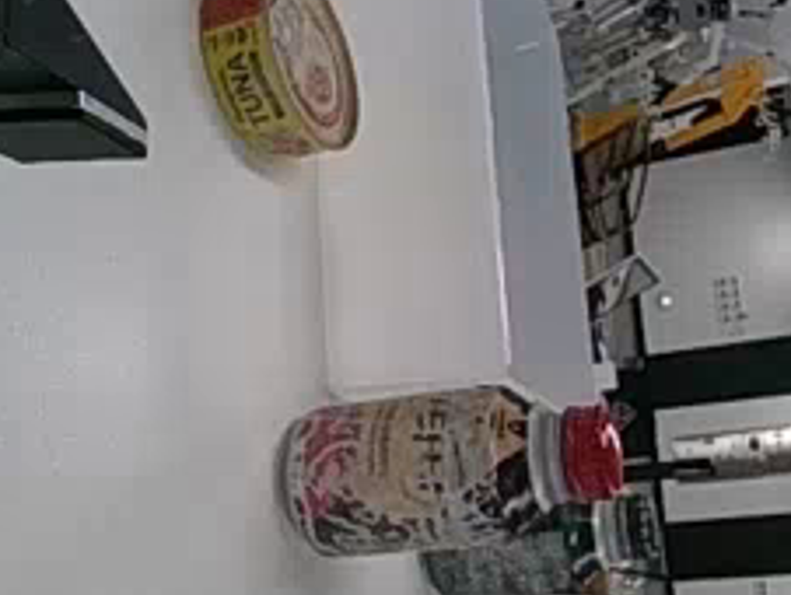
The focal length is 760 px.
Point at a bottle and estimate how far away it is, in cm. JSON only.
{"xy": [425, 470], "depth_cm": 30.9}
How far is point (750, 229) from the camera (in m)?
6.642
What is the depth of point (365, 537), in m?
0.328
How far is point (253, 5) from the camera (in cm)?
31.7
